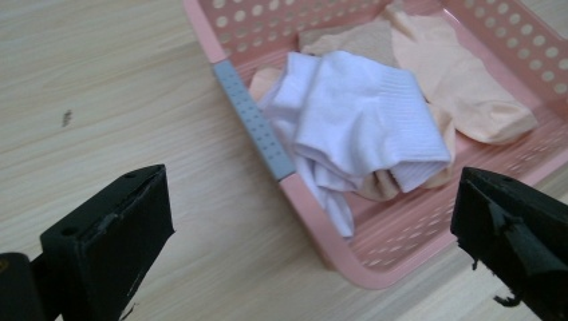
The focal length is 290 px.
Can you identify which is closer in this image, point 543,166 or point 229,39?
point 543,166

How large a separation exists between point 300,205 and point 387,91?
0.115m

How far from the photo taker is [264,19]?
0.238m

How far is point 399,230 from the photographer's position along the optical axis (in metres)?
0.219

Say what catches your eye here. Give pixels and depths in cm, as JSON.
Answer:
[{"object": "white sock", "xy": [362, 117], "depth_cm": 19.1}]

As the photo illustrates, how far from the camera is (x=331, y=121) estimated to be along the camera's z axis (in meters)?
0.188

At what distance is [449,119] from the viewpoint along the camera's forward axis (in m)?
0.247

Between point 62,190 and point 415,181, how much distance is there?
0.259 m

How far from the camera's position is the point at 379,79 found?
0.667 feet

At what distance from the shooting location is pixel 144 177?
0.260 feet

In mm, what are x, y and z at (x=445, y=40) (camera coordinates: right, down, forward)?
(166, -124, 298)

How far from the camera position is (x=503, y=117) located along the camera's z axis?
263 millimetres

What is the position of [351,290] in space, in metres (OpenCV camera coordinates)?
(0.047, 0.092, 0.204)

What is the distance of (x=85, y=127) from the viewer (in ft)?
0.769

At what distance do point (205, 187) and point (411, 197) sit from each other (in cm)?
16.2

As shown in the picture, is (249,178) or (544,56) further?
(544,56)

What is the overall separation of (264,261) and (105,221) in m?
0.158
